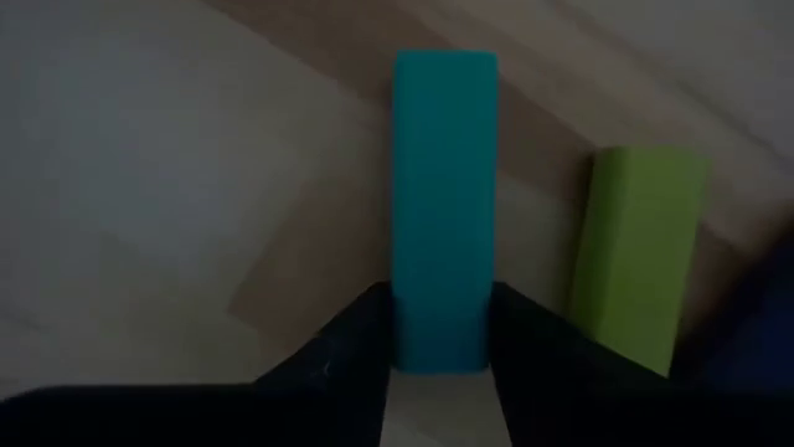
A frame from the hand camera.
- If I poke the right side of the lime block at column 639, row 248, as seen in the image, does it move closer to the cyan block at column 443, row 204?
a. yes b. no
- a
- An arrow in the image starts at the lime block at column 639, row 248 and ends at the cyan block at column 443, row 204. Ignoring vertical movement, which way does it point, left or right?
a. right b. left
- b
